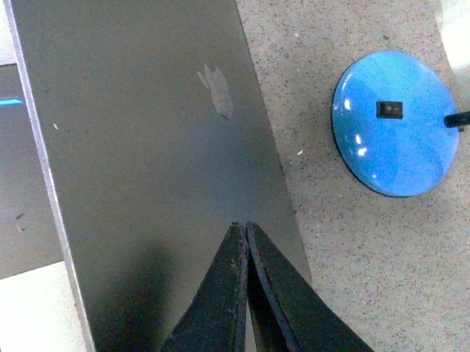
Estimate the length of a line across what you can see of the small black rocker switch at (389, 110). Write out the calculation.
True size ≈ 2.2 cm
Edges: (377, 110), (402, 110)
Size in pixels = 402 - 377 = 25 px
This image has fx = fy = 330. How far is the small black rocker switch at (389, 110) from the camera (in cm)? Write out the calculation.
Distance = focal length * true size / size in pixels = 330 * 2.2 / 25 = 29.0 cm
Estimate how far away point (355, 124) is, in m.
0.286
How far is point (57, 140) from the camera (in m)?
0.088
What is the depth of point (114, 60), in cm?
11.0
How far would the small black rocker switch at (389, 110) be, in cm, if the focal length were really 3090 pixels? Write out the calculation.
Distance = focal length * true size / size in pixels = 3090 * 2.2 / 25 = 271.9 cm
